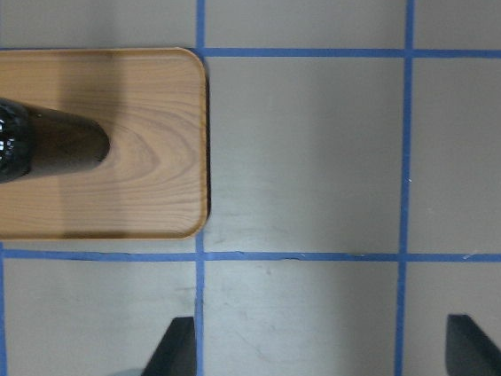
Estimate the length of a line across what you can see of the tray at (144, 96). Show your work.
True size ≈ 22.0 cm
Opposite edges: (103, 49), (104, 237)
Size in the image = √((104 − 103)² + (237 − 49)²) = 188 px
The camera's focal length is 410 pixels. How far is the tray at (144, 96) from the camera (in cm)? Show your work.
Depth = focal length × true size ÷ size in the image = 410 × 22.0 ÷ 188 = 48.0 cm
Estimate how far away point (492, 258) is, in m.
0.489
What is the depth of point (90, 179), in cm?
48.3
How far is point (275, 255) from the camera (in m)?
0.489
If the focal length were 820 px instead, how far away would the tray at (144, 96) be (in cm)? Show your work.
Depth = focal length × true size ÷ size in the image = 820 × 22.0 ÷ 188 = 96.0 cm
